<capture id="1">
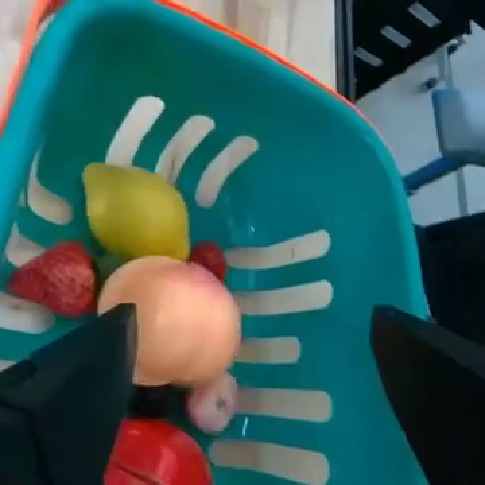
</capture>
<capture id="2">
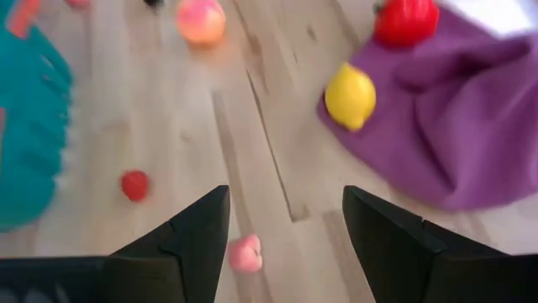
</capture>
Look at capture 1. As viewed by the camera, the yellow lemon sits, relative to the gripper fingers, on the left.
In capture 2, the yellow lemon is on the right.
